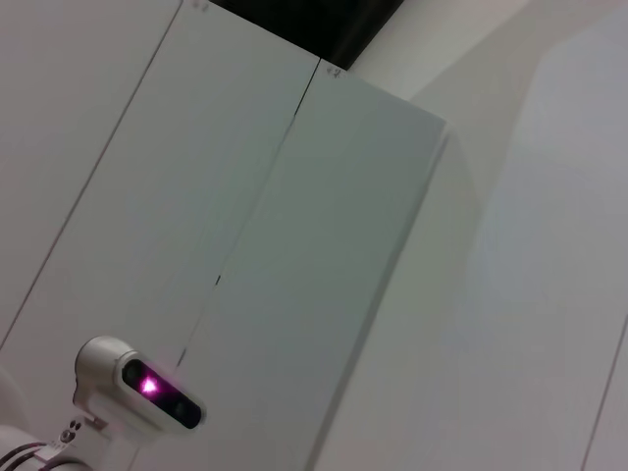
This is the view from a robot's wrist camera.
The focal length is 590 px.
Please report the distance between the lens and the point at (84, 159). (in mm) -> 1314 millimeters
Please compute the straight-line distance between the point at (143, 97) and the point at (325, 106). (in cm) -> 41.0 centimeters
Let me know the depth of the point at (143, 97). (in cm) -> 134.1 centimeters
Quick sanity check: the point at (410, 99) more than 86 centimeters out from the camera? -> yes
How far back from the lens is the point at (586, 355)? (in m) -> 0.674 meters
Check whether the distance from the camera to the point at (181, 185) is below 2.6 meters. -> yes
